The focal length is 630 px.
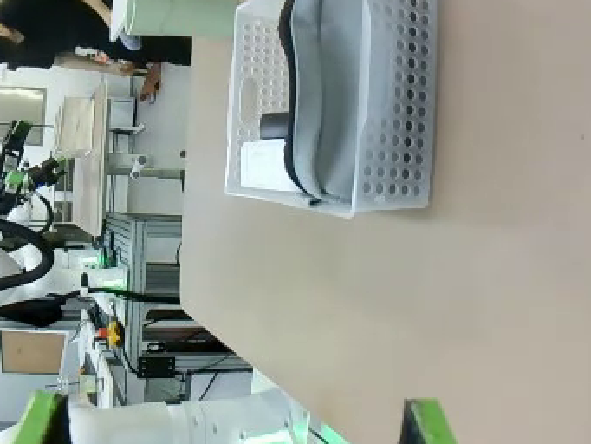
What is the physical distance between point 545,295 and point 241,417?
69.6 centimetres

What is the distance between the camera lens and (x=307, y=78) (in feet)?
1.502

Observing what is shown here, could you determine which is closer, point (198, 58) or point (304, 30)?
point (304, 30)

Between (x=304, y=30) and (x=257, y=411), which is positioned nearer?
(x=304, y=30)

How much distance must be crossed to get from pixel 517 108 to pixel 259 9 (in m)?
0.356

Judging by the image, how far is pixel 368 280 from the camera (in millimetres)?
556

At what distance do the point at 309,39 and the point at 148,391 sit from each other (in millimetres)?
2297

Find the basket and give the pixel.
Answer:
(404, 84)

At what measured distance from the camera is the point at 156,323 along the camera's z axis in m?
2.565

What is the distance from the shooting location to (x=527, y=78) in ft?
1.251

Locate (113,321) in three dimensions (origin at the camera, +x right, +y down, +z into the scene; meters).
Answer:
(-0.729, 0.407, 2.428)

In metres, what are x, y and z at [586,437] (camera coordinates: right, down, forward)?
(0.173, 0.123, 0.323)

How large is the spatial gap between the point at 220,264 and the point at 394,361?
1.564 feet

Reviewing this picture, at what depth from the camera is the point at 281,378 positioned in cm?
71.9

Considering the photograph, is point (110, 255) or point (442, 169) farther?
point (110, 255)

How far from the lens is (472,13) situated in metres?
0.428

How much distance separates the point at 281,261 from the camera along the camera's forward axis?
0.729m

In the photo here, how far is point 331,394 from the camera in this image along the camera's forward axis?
1.995 ft
